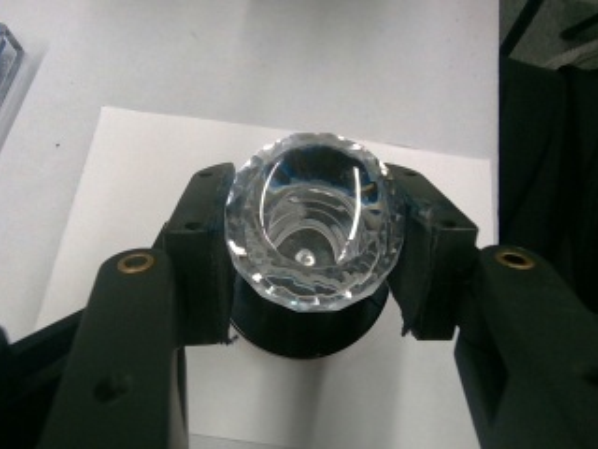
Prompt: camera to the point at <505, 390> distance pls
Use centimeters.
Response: 6.3 centimetres.

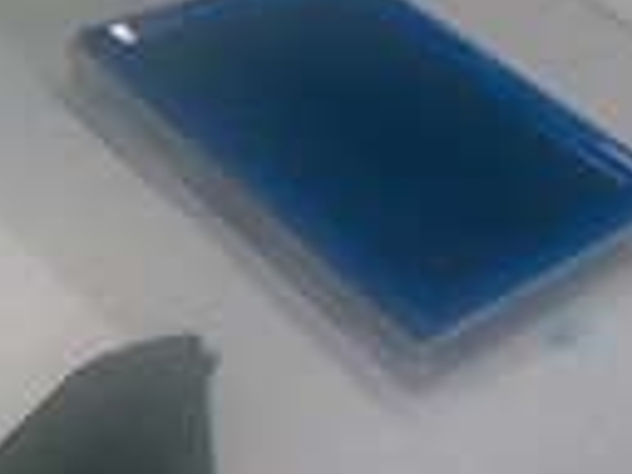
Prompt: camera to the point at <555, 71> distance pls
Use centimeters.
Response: 29.2 centimetres.

